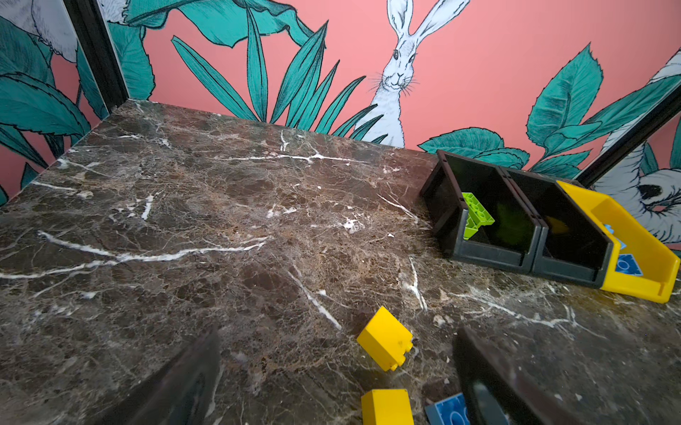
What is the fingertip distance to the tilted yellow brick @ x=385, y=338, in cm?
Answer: 15.8
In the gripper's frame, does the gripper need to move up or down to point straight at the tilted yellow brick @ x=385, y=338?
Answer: down
